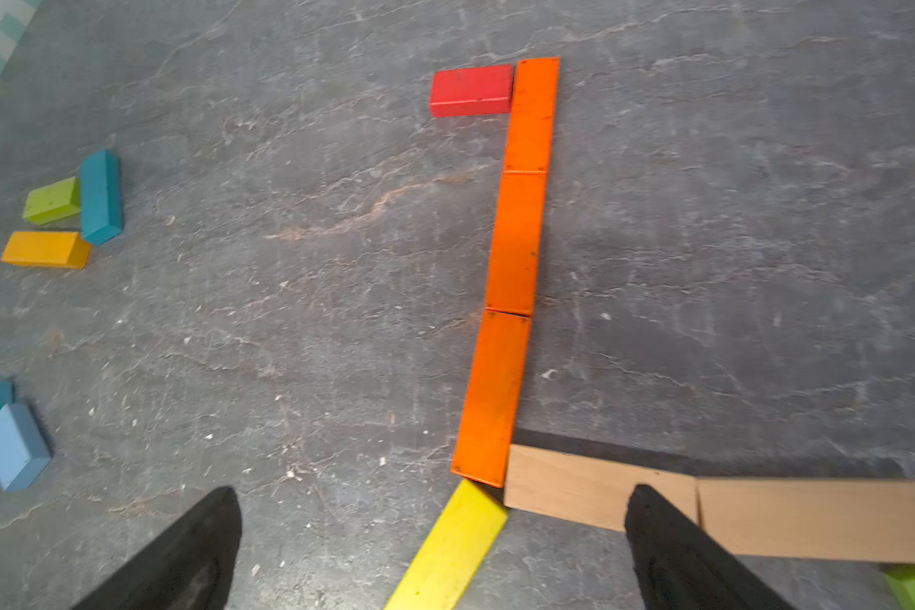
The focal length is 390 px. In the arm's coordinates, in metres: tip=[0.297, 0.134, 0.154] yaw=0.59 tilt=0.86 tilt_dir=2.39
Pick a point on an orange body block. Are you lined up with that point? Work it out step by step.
Orange body block: pixel (504, 330)
Spot straight below the gripper: (496, 486)
Error right in the picture ≈ 0.009 m
Error up in the picture ≈ 0.080 m
Picture right, in the arm's axes = (cos(yaw), sin(yaw)) = (cos(0.59), sin(0.59)) = (0.831, 0.556)
Picture up, in the arm's axes = (-sin(yaw), cos(yaw)) = (-0.556, 0.831)
Move = error right · picture right + error up · picture up = 0.009 · (0.831, 0.556) + 0.080 · (-0.556, 0.831) = (-0.037, 0.071) m
Target = tip + move = (0.297, 0.134) + (-0.037, 0.071) = (0.260, 0.205) m
Distance to move = √((-0.037)² + 0.071²) = 0.080 m
Lined up (within 0.02 m)? 0.080 ≥ 0.02, so no
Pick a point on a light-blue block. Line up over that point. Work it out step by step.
Light-blue block: pixel (12, 435)
Spot straight below the gripper: (496, 486)
Error right in the picture ≈ -0.377 m
Error up in the picture ≈ 0.024 m
Picture right, in the arm's axes = (cos(yaw), sin(yaw)) = (cos(0.59), sin(0.59)) = (0.831, 0.556)
Picture up, in the arm's axes = (-sin(yaw), cos(yaw)) = (-0.556, 0.831)
Move = error right · picture right + error up · picture up = -0.377 · (0.831, 0.556) + 0.024 · (-0.556, 0.831) = (-0.327, -0.190) m
Target = tip + move = (0.297, 0.134) + (-0.327, -0.190) = (-0.030, -0.056) m
Distance to move = √((-0.327)² + (-0.190)²) = 0.378 m
Lined up to begin with (within 0.02 m)? 0.378 ≥ 0.02, so no
